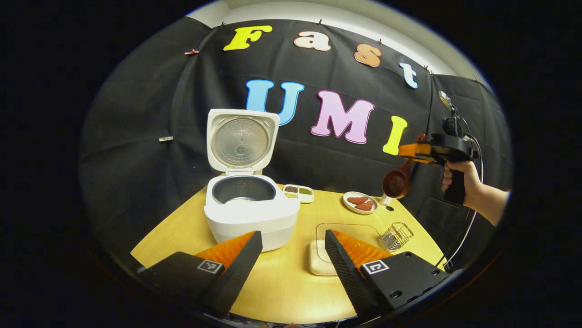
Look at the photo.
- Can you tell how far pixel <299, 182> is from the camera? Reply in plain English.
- Around 902 mm.
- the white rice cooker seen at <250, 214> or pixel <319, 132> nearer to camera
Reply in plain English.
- Looks like the white rice cooker seen at <250, 214>.
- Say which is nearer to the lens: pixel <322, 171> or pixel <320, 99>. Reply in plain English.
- Pixel <320, 99>, by the look of it.
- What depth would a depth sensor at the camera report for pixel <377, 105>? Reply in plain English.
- Roughly 705 mm.
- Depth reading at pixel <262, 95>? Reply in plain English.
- About 726 mm from the camera.
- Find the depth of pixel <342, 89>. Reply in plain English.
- Around 703 mm.
